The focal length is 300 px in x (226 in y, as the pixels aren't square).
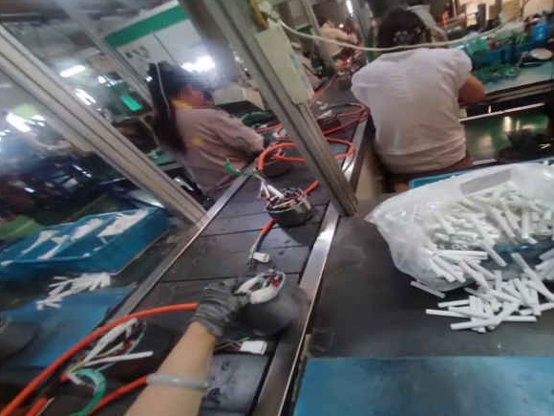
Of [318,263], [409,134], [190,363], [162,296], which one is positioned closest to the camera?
[190,363]

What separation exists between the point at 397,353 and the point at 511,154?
1527mm

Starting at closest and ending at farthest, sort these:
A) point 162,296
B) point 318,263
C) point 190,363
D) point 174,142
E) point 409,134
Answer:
point 190,363 < point 318,263 < point 162,296 < point 409,134 < point 174,142

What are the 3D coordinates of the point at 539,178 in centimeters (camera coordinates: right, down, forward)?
(30.7, -4.8, 29.2)

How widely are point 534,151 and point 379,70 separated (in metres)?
0.975

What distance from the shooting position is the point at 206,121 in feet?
4.615

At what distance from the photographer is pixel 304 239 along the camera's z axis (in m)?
0.733

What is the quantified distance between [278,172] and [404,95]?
0.596 m

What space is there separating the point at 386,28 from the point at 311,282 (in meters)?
1.158

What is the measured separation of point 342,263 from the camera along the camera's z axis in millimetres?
592

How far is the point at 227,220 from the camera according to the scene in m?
1.028

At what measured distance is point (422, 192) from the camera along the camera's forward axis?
0.348 m

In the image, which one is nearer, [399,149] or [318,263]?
[318,263]

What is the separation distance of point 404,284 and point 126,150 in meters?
0.845

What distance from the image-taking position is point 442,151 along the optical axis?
3.552ft

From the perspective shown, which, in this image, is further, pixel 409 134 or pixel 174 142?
pixel 174 142

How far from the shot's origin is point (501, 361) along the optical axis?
0.303 meters

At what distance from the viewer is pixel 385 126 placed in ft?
3.585

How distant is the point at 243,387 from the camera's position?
460 millimetres

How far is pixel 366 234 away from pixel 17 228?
1818 millimetres

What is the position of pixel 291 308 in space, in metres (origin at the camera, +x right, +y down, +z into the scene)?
(0.028, 0.223, 0.501)

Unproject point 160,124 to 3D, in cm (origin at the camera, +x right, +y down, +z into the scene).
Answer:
(-49.7, -49.8, 156.9)

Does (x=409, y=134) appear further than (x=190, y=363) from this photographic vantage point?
Yes
